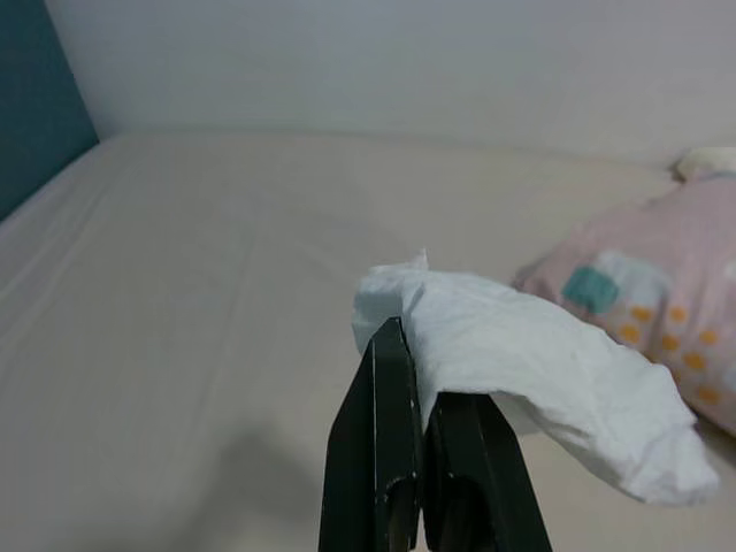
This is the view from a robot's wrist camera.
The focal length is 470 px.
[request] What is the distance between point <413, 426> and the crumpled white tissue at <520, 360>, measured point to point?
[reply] They're about 0.026 metres apart.
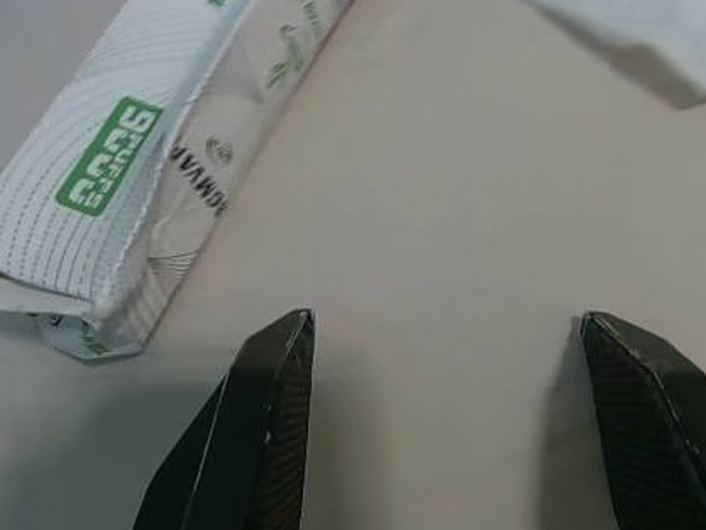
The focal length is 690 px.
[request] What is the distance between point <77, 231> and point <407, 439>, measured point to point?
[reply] They're about 0.065 metres apart.
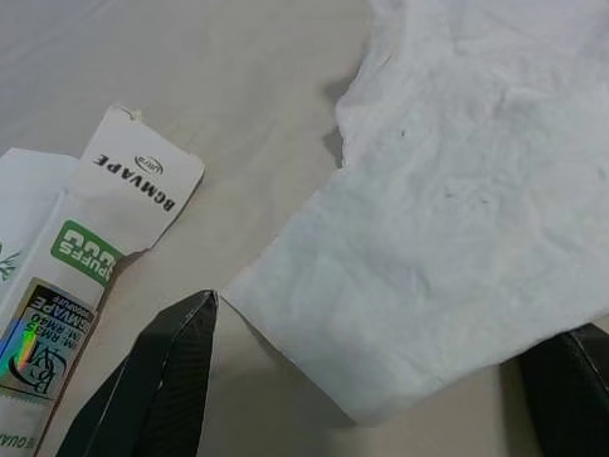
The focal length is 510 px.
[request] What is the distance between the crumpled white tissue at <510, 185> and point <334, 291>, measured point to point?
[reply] They're about 0.044 metres apart.
